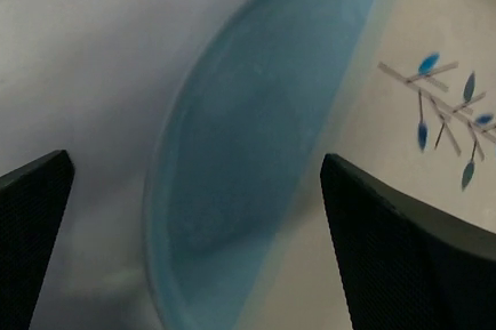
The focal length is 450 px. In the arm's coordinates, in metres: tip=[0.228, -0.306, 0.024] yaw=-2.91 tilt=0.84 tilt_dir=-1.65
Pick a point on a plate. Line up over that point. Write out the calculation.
Plate: at (398, 56)
Going straight down, the gripper lands at: (182, 154)
Error right in the image: about 0.093 m
Error up in the image: about 0.037 m
Image right, in the arm's axes = (cos(yaw), sin(yaw)) = (cos(-2.91), sin(-2.91)) = (-0.973, -0.230)
Image up, in the arm's axes = (-sin(yaw), cos(yaw)) = (0.230, -0.973)
Move = error right * image right + error up * image up = 0.093 * (-0.973, -0.230) + 0.037 * (0.230, -0.973) = (-0.082, -0.057) m
New position = tip + move = (0.228, -0.306) + (-0.082, -0.057) = (0.146, -0.363) m
Length of the move = sqrt((-0.082)^2 + (-0.057)^2) = 0.100 m
Lined up to begin with (within 0.02 m)? 0.100 >= 0.02, so no
